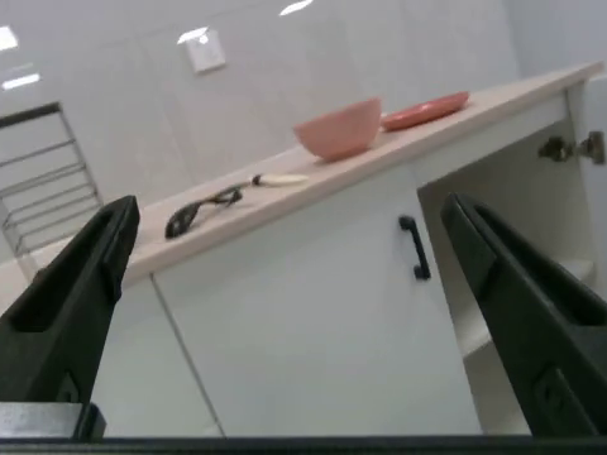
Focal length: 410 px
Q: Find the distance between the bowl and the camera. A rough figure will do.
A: 64 cm.
